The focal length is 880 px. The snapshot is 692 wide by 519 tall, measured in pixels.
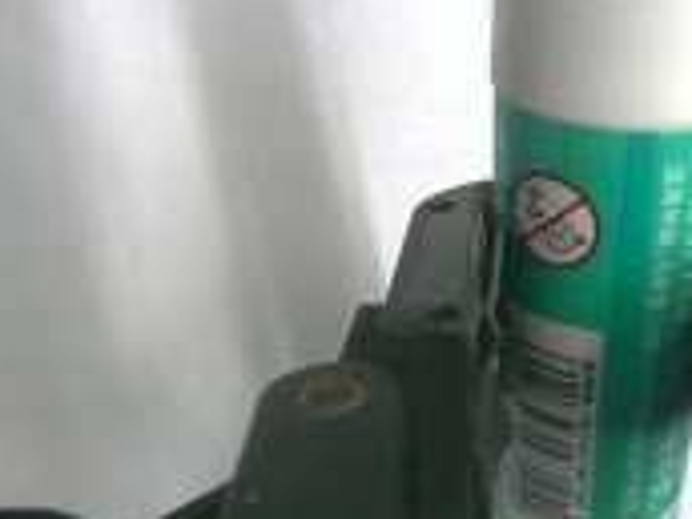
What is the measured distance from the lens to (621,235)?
0.257 ft

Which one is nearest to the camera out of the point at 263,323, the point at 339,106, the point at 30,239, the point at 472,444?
the point at 472,444

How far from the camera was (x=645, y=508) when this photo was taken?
9.5 cm

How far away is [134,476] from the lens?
14.7 centimetres

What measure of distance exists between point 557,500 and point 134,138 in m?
0.10

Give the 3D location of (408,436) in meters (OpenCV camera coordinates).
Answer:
(0.005, 0.014, 0.069)

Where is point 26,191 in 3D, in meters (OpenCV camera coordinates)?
(-0.047, -0.011, 0.144)

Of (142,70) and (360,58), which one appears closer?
(142,70)

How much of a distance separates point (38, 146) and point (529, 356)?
0.298 ft

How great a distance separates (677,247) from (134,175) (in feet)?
0.34

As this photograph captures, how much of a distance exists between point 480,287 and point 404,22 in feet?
0.45

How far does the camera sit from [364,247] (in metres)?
0.19

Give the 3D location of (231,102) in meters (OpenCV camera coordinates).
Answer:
(-0.021, -0.030, 0.171)

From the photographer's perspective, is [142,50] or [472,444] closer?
[472,444]

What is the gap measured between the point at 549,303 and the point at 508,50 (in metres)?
0.03

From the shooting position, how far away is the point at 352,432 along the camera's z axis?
0.218ft

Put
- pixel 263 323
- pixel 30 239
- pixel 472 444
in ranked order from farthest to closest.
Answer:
1. pixel 263 323
2. pixel 30 239
3. pixel 472 444

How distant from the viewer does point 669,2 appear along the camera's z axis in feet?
0.23

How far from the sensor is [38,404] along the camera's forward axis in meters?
0.14

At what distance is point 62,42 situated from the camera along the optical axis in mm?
151

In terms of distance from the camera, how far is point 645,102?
2.86 inches

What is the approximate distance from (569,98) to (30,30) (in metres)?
0.10

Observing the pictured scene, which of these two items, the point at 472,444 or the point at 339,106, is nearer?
the point at 472,444
